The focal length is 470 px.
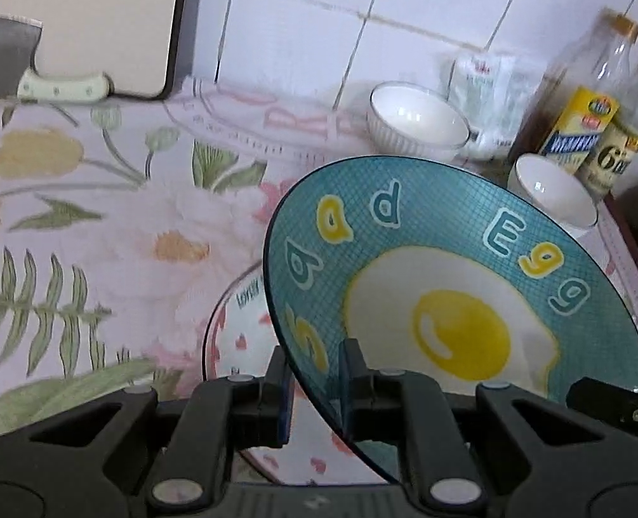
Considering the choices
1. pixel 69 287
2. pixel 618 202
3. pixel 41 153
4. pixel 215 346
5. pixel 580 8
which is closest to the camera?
pixel 215 346

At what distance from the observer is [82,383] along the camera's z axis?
287 millimetres

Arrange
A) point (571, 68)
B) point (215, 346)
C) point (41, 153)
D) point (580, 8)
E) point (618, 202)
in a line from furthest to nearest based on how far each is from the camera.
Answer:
1. point (618, 202)
2. point (571, 68)
3. point (580, 8)
4. point (41, 153)
5. point (215, 346)

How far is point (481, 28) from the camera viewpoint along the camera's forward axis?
484 millimetres

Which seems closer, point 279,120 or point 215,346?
point 215,346

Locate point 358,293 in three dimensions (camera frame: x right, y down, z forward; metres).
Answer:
(0.017, 0.015, 0.208)

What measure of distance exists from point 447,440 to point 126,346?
0.949ft

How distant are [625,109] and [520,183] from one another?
224mm

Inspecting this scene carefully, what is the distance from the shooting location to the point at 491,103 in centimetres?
51.5

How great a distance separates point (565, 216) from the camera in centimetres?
52.1

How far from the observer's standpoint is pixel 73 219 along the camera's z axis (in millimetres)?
368

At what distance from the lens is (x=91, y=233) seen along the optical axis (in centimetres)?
36.4

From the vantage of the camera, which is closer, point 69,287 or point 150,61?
point 69,287

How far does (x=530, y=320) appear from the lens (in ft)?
0.756

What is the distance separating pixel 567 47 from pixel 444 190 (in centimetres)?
40.1

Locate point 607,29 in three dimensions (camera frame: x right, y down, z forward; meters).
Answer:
(0.353, -0.276, 0.449)

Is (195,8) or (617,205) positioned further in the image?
(617,205)

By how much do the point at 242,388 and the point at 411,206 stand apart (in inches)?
6.68

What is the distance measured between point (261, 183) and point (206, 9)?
218 mm

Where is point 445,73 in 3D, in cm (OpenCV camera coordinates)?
(15.4, -22.4, 53.2)

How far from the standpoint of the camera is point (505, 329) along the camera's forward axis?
22.3 centimetres

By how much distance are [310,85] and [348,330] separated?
1.406ft

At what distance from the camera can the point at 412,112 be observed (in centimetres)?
54.2
